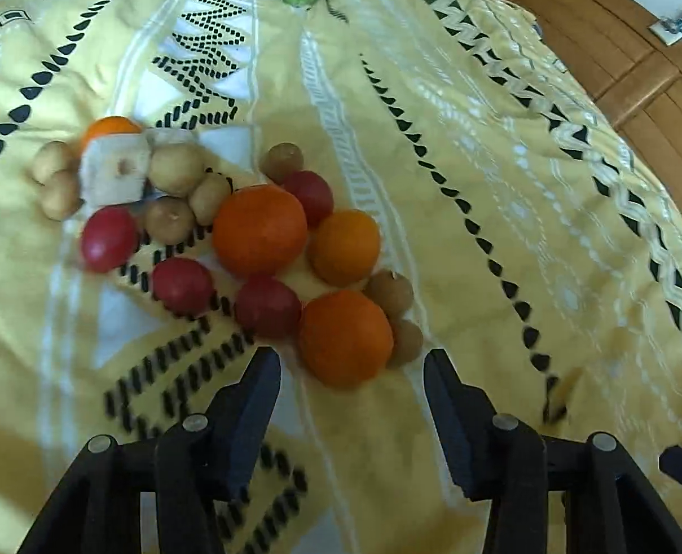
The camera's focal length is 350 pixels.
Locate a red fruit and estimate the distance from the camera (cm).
267,306, 13.8 cm

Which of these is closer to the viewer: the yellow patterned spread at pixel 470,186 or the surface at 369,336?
the surface at 369,336

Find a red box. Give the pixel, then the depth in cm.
The camera can't see the red box from here.

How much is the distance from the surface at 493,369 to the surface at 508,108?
41.9 cm

